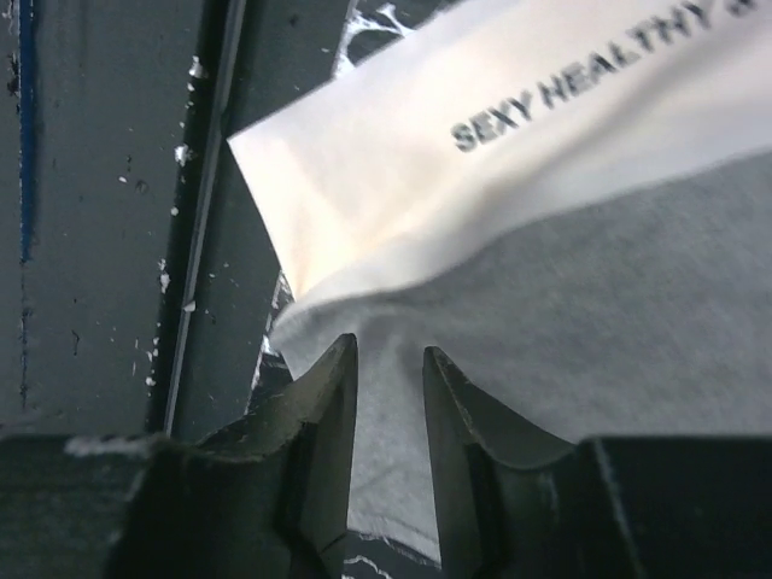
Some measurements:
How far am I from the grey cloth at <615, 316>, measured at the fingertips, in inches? Around 2.9 in to the grey cloth at <615, 316>.
